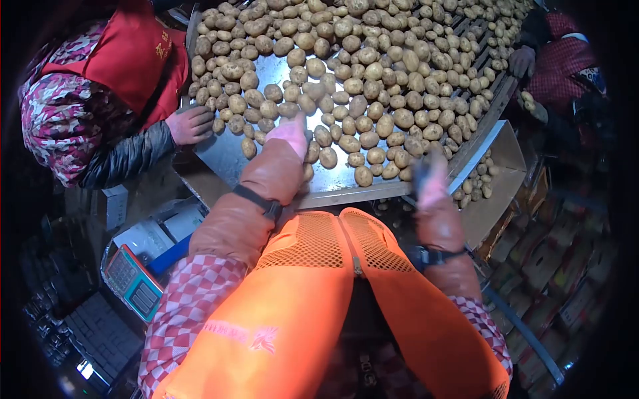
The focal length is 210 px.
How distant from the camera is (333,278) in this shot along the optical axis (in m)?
0.213

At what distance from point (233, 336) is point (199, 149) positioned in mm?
544

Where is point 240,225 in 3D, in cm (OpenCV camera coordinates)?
(-11.2, 5.1, 30.5)

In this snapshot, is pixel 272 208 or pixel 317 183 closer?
pixel 272 208

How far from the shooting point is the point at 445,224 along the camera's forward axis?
1.098 feet

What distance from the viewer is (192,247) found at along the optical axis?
0.268 metres

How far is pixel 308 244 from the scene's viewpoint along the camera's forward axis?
29.9 cm

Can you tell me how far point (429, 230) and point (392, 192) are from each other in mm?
156

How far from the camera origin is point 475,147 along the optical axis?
423 mm

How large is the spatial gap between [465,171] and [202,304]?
637mm

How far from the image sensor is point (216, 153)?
537mm

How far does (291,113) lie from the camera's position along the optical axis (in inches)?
18.39

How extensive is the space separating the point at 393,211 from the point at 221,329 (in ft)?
4.174

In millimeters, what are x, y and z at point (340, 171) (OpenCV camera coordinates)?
(72, -56, 527)

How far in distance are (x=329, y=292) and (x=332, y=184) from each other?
1.196ft

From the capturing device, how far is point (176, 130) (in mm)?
412

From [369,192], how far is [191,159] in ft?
2.558

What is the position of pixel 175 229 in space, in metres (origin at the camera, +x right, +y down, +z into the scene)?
(-0.649, 0.172, 0.800)

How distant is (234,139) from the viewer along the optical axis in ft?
1.734
